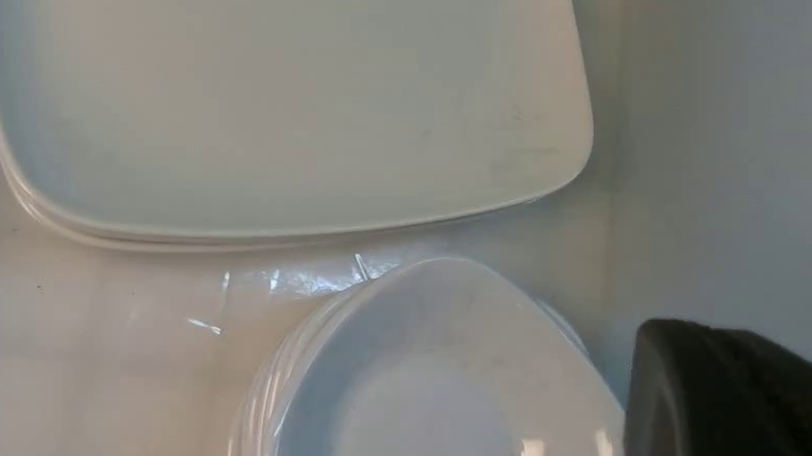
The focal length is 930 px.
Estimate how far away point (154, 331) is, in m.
0.355
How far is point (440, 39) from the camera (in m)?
0.393
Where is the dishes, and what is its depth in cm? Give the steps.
Location: (435, 386)
Endpoints: (254, 383), (605, 383)
Apparent size = 605 - 254 = 351 px
Physical size ≈ 12.7 cm
Distance = focal length * physical size / apparent size = 930 * 12.7 / 351 = 33.6 cm
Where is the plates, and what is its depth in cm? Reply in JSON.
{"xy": [270, 5], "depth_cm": 37.2}
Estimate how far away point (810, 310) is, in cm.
33.4
